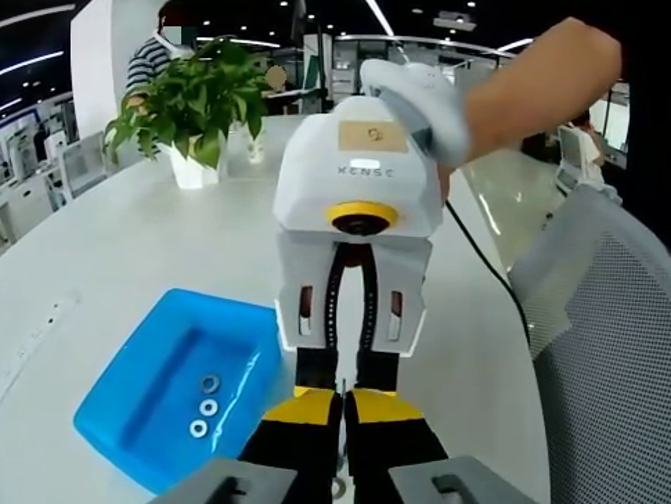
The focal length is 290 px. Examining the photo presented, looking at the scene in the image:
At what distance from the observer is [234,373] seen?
0.231 meters

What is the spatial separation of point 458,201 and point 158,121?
0.619 m

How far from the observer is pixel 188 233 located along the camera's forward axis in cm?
44.6

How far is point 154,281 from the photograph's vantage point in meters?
0.340

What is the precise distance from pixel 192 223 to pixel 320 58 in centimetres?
161.5

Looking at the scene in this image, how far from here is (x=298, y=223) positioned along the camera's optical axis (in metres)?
0.126

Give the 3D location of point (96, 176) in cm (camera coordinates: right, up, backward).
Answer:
(-195.7, 62.9, -173.4)

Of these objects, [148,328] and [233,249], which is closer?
[148,328]

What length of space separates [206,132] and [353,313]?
18.01 inches

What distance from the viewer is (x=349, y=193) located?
9.9 centimetres

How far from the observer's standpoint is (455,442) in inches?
6.84

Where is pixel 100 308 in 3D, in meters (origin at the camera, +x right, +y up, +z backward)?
(-0.314, -0.072, -0.291)

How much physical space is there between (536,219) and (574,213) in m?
2.601

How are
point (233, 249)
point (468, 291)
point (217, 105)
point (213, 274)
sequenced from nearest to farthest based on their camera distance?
1. point (468, 291)
2. point (213, 274)
3. point (233, 249)
4. point (217, 105)

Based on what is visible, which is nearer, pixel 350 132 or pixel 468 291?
pixel 350 132

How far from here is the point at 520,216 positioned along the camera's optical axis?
91.57 inches

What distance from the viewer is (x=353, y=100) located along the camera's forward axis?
107 mm

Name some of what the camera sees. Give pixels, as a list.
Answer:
- grey mesh office chair (626, 382)
